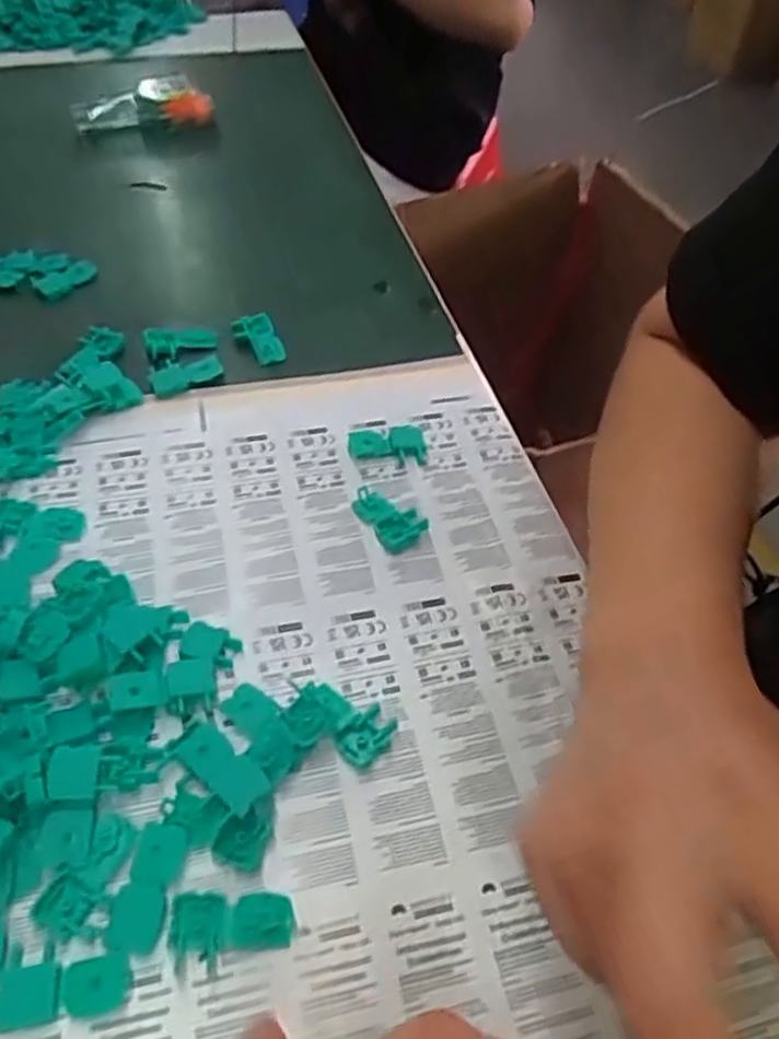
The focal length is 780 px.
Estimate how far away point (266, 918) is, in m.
0.279
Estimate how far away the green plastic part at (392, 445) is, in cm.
44.8
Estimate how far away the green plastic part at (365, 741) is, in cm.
33.0
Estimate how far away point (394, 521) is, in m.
0.406
